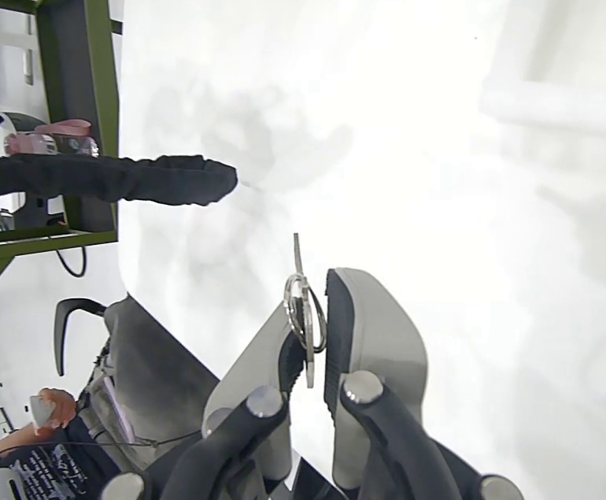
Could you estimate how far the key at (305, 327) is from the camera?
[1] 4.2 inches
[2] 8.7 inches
[1]
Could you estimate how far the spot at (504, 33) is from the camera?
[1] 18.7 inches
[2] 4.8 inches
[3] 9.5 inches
[3]
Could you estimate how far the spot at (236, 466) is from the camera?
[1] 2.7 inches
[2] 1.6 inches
[1]
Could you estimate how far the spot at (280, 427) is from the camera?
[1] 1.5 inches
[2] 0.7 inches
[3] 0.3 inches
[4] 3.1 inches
[4]
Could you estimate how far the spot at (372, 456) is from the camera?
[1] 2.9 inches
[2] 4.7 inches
[1]
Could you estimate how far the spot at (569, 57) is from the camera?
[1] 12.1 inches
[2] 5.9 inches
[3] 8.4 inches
[3]
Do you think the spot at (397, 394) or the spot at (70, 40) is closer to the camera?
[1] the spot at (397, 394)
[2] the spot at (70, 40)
[1]
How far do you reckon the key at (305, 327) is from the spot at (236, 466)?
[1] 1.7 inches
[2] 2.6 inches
[1]
